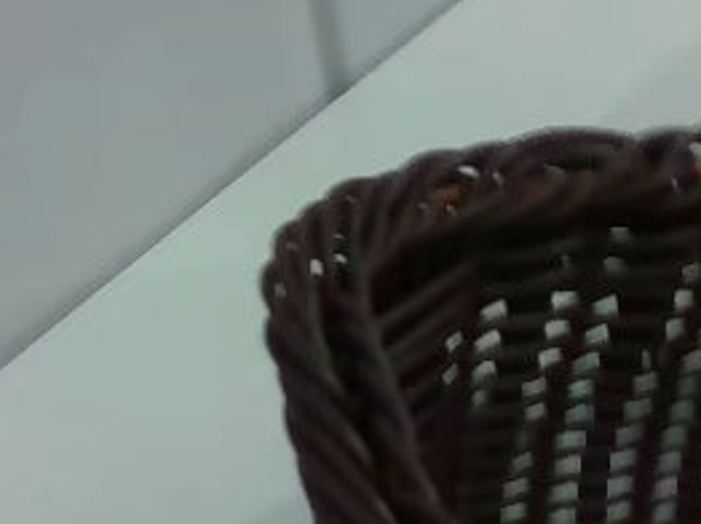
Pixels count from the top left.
- How far into the scene is pixel (x=268, y=78), counting from the camera in inches?
= 18.6
- What is the distance between the camera and pixel (x=111, y=300) in inches?
= 18.1
- Looking at this photo, what's the depth of pixel (x=571, y=97) in inches?
= 19.2
- Please tell me the depth of pixel (x=539, y=110) as seen from the camera. (in inches)
= 19.1
